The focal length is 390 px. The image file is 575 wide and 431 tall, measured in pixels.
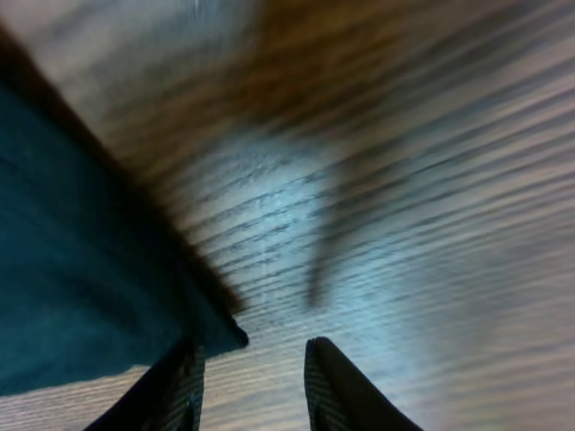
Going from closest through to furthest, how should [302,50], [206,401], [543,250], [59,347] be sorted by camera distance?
[302,50] → [543,250] → [59,347] → [206,401]

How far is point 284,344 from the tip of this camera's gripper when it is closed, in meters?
0.022

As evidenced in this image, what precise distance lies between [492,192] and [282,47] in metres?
0.052

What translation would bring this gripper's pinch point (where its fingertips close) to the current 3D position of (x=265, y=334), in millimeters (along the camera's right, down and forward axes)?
(2, 0, 18)

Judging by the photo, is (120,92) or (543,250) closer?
(120,92)

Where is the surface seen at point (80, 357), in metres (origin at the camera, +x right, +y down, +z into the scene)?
(-0.065, 0.045, 0.117)

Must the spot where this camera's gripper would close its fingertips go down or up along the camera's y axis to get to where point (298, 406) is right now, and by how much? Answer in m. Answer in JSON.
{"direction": "down", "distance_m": 0.033}

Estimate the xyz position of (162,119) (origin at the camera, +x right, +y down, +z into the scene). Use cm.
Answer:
(-2.4, -1.8, 7.2)

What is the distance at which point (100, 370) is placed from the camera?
0.122 m

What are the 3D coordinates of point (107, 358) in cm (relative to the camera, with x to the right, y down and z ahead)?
(-5.7, 4.5, 11.8)

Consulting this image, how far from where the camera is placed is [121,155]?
77mm

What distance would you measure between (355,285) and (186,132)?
0.056 metres

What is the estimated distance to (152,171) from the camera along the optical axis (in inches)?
3.11

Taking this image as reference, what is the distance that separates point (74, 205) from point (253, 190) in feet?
0.129

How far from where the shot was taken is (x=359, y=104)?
2.80 inches

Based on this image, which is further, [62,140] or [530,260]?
[530,260]

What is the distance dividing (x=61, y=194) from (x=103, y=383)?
3.33 inches

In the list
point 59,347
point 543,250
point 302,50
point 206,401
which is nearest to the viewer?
point 302,50

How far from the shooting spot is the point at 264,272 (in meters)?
0.097

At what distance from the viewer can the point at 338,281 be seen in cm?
9.9

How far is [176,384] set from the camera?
0.071 metres

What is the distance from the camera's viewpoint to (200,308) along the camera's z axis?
0.102 meters

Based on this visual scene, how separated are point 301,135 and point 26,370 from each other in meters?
0.121

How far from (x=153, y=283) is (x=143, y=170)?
32mm

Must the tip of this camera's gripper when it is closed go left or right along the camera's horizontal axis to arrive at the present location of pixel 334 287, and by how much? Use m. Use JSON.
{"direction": "right", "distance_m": 0.021}

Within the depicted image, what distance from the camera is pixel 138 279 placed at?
0.095 metres

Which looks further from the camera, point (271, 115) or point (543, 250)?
point (543, 250)
